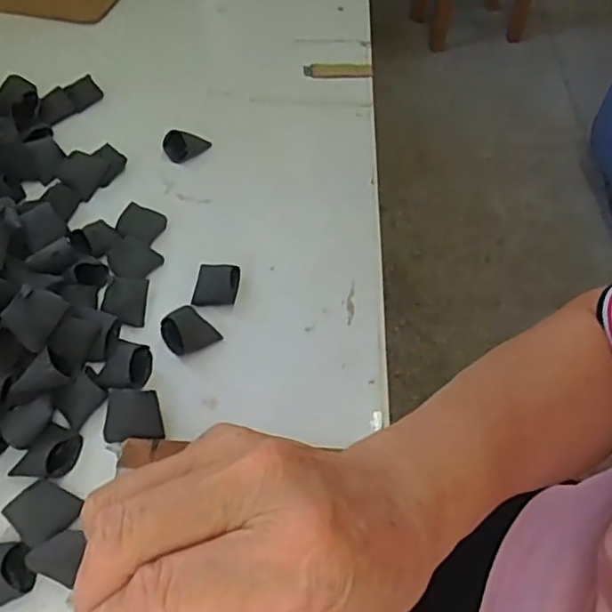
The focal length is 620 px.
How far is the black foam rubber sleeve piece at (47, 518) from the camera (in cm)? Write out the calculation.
Edge pixels: (22, 541), (80, 498)
Physical size ≈ 4.6 cm
Apparent size = sqrt((80 - 22)^2 + (541 - 498)^2) = 72 px
Distance = focal length * physical size / apparent size = 620 * 4.6 / 72 = 39.6 cm
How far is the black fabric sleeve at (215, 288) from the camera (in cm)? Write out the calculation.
Edge pixels: (195, 285), (239, 285)
Physical size ≈ 3.6 cm
Apparent size = 239 - 195 = 44 px
Distance = focal length * physical size / apparent size = 620 * 3.6 / 44 = 50.7 cm
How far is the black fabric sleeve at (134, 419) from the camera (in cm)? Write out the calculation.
Edge pixels: (103, 429), (164, 429)
Physical size ≈ 4.3 cm
Apparent size = 164 - 103 = 61 px
Distance = focal length * physical size / apparent size = 620 * 4.3 / 61 = 43.7 cm
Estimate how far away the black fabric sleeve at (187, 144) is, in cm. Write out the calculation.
Edge pixels: (162, 146), (211, 146)
Physical size ≈ 4.8 cm
Apparent size = 211 - 162 = 49 px
Distance = focal length * physical size / apparent size = 620 * 4.8 / 49 = 60.7 cm
